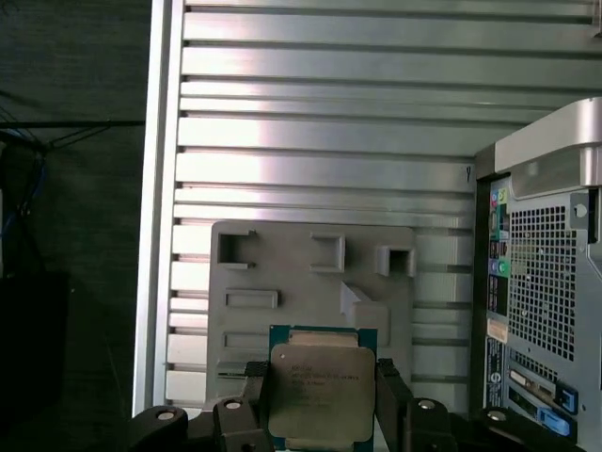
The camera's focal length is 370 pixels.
Looking through the camera, pixel <554, 356> is about twenty-eight centimetres away.
The depth of pixel <182, 412> is ten centimetres.
The picture puts pixel <540, 182> at a depth of thirty centimetres.
Pixel <118, 208> lies at roughly one hundred twenty-seven centimetres from the camera.
The z-distance from the camera to pixel <470, 224> is forty centimetres.
Pixel <100, 266> appears at a camera distance of one hundred twenty-six centimetres.
The range from the camera to pixel <33, 421> is one hundred twenty-five centimetres.
